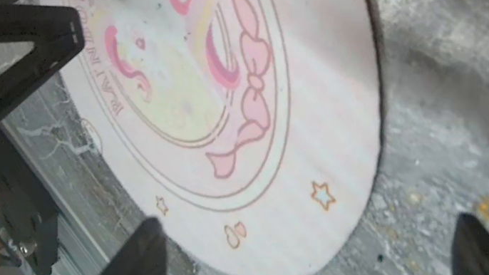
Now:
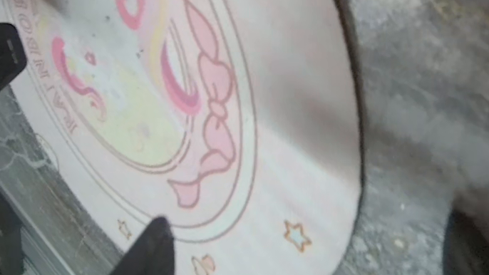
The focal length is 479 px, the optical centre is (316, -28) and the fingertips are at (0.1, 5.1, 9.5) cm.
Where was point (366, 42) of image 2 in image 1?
[387, 16]
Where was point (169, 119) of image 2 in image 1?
[210, 95]
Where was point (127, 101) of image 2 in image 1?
[172, 81]
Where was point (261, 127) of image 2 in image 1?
[294, 96]
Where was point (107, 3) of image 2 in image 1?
out of view
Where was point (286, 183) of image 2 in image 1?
[315, 147]
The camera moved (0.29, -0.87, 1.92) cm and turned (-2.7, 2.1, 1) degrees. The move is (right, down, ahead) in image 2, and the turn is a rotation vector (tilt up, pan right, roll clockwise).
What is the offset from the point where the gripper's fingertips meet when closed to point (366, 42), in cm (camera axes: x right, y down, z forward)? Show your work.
Same point in image 1: (387, 16)
Lens distortion: small
With the camera's turn undone = (387, 16) rotated by (2.7, -2.1, -1) degrees = (370, -8)
Parallax in y = -8 - 42 = -50 px
Pixels from centre = -8 - (-28) = 20 px
Depth = (focal length * move down - pixels from centre * move ahead) / parallax = (479 * (-0.87) - 20 * 1.92) / (-50) = (-416.73 - 38.4) / (-50) = -455.13 / (-50) = 9.1 cm
Right of the camera = (x - centre x) * depth / focal length = (366 - 316) * 9.1 / 479 = 0.9 cm
Down from the camera = (y - centre y) * depth / focal length = (42 - (-28)) * 9.1 / 479 = 1.3 cm
Offset = (right, down, depth) - fingertips = (0.9, 1.3, 9.1) - (0.1, 5.1, 9.5) = (0.8, -3.8, -0.4) cm
Between the fingers? no
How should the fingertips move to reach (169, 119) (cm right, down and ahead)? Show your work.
Same point in image 1: (210, 95)
Lens distortion: small
With the camera's turn undone = (210, 95) rotated by (2.7, -2.1, -1) degrees = (195, 74)
Parallax in y = 74 - 119 = -45 px
Pixels from centre = 74 - (-28) = 102 px
Depth = (focal length * move down - pixels from centre * move ahead) / parallax = (479 * (-0.87) - 102 * 1.92) / (-45) = (-416.73 - 195.84) / (-45) = -612.57 / (-45) = 13.6 cm
Right of the camera ≈ -4.2 cm
Down from the camera ≈ 3.9 cm
Offset = (right, down, depth) - fingertips = (-4.2, 3.9, 13.6) - (0.1, 5.1, 9.5) = (-4.3, -1.2, 4.1) cm
Between the fingers? no
